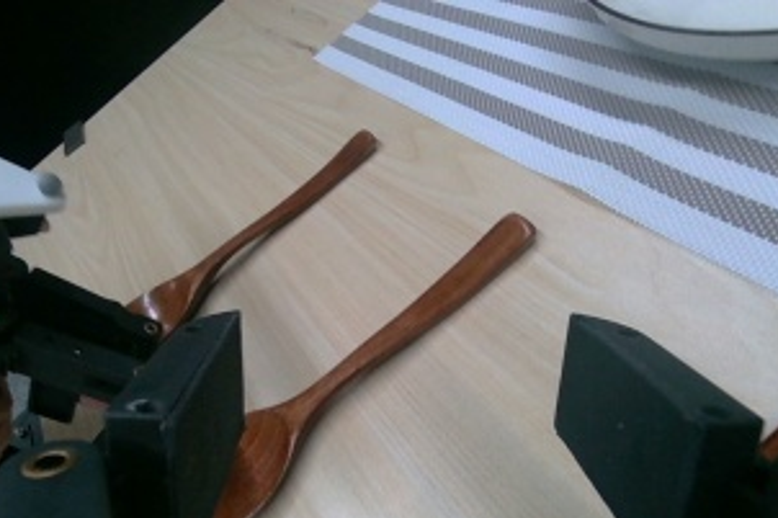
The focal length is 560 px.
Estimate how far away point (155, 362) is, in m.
0.083
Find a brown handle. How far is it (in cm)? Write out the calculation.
Position in the image: (508, 238)
Edges: (294, 426), (527, 223)
Size in the image = √((527 − 294)² + (426 − 223)²) = 309 px
Actual size ≈ 11.5 cm
Distance = focal length × actual size ÷ size in the image = 560 × 11.5 ÷ 309 = 20.8 cm
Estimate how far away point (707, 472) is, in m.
0.067
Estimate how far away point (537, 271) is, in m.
0.205
